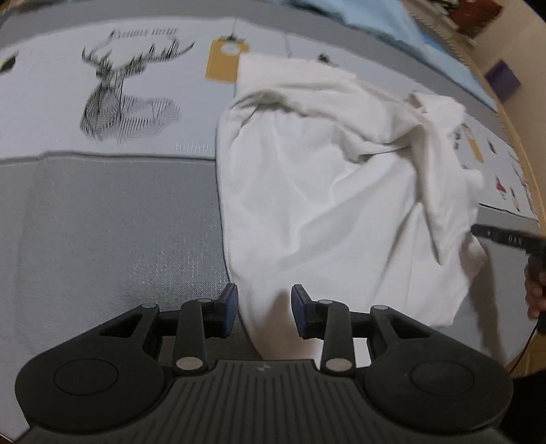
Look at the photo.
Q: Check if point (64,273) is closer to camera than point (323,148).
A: Yes.
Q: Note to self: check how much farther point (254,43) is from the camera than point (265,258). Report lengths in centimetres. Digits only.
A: 13.1
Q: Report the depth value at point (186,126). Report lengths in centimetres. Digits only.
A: 27.4
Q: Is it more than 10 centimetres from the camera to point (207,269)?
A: Yes.
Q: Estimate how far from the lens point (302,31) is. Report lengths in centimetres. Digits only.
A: 41.4
